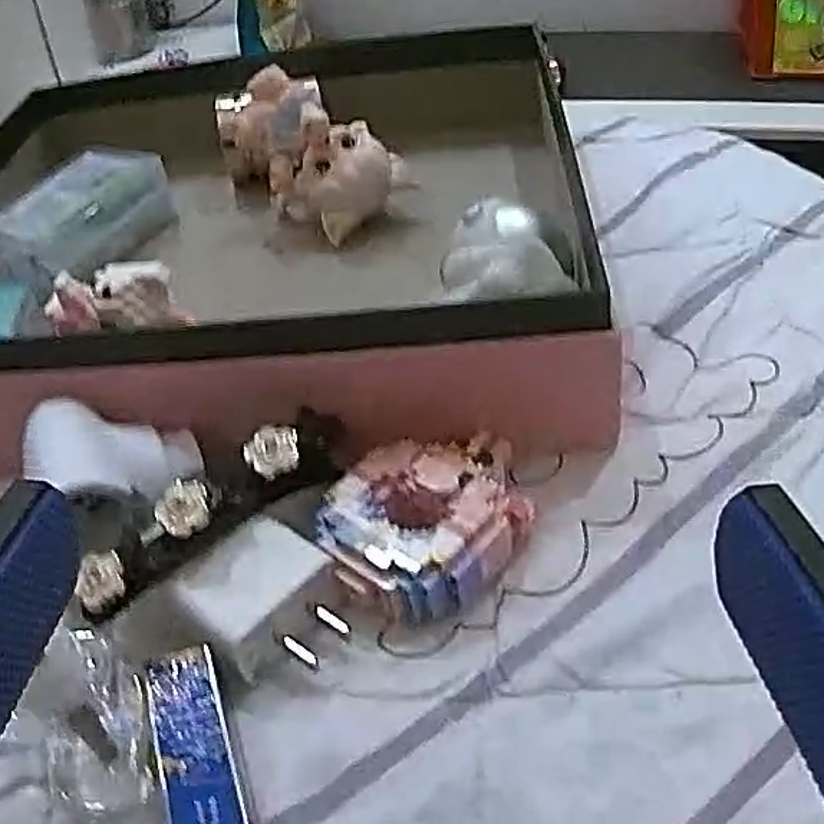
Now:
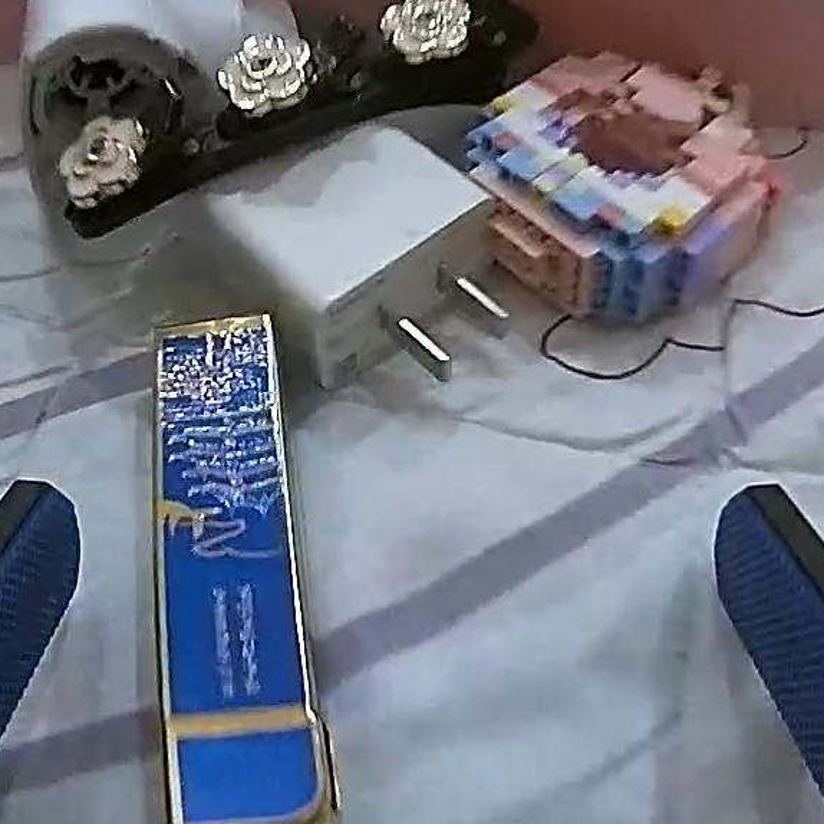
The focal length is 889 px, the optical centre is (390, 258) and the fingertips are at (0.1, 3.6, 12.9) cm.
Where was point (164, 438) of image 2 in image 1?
[154, 724]
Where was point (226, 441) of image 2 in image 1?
[191, 721]
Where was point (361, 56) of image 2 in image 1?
[238, 479]
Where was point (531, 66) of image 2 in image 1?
[351, 460]
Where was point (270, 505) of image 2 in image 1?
[220, 753]
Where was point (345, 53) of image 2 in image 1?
[228, 481]
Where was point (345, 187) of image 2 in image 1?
[242, 565]
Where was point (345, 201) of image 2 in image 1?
[244, 574]
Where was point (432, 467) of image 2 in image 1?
[318, 722]
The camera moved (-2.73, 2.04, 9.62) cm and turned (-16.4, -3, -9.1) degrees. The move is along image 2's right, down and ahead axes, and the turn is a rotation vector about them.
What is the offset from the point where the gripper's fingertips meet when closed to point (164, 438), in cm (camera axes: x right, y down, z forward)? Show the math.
Match in image 1: (154, 724)
Lens distortion: too large to triangulate
Depth: about 12.4 cm
Right of the camera: about -3.3 cm
Down from the camera: about 2.6 cm
From the fingertips = (right, down, depth) - fingertips = (-3.3, 2.6, 12.4) - (0.1, 3.6, 12.9) = (-3.4, -1.0, -0.5) cm
Is that point where the fingertips would close? maybe
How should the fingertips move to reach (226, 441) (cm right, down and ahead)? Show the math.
Match in image 1: (191, 721)
Lens distortion: too large to triangulate
Depth: about 12.4 cm
Right of the camera = (x - centre x) * depth / focal length = (226 - 390) * 12.4 / 889 = -2.3 cm
Down from the camera = (y - centre y) * depth / focal length = (441 - 258) * 12.4 / 889 = 2.6 cm
From the fingertips = (right, down, depth) - fingertips = (-2.3, 2.6, 12.4) - (0.1, 3.6, 12.9) = (-2.4, -1.0, -0.5) cm
Is that point where the fingertips would close? maybe
